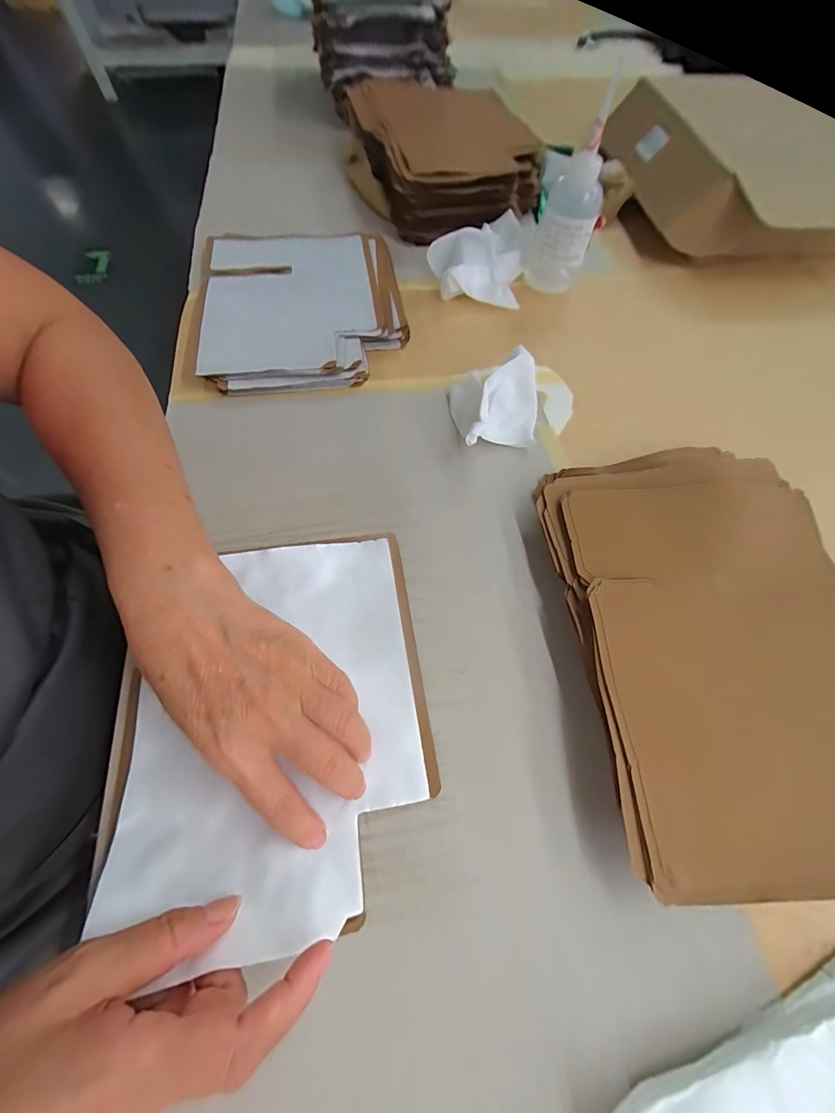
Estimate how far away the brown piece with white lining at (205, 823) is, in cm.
24.6
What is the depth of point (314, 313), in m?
0.415
